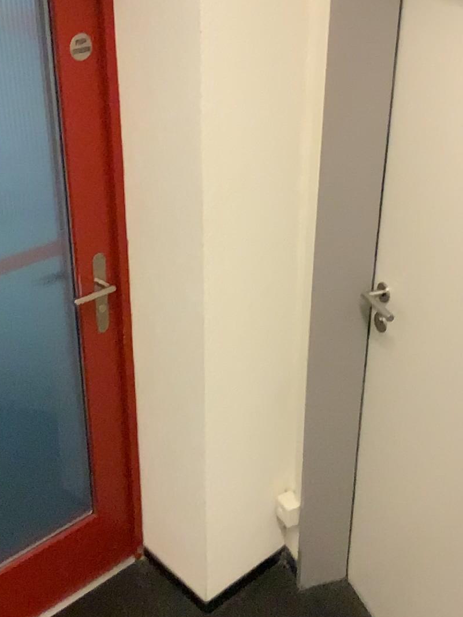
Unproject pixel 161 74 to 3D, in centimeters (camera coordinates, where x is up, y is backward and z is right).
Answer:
(51, -198, -15)

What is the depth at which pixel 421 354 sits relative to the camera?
2.16 m

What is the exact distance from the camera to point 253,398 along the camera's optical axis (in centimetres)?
250

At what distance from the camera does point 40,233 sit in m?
2.22

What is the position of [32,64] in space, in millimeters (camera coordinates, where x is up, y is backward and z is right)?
(546, -2048, -447)

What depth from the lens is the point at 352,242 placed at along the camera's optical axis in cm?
223

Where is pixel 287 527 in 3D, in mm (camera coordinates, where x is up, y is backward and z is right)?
(-661, -2782, 168)

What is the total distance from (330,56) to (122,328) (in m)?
0.88

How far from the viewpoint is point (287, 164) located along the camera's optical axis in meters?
2.21

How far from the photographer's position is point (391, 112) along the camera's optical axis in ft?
6.83

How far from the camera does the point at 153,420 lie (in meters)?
2.49

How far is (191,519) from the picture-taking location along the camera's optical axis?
254 cm

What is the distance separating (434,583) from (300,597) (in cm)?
58

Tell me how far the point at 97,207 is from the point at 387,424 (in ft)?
3.03

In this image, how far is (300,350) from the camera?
2461mm
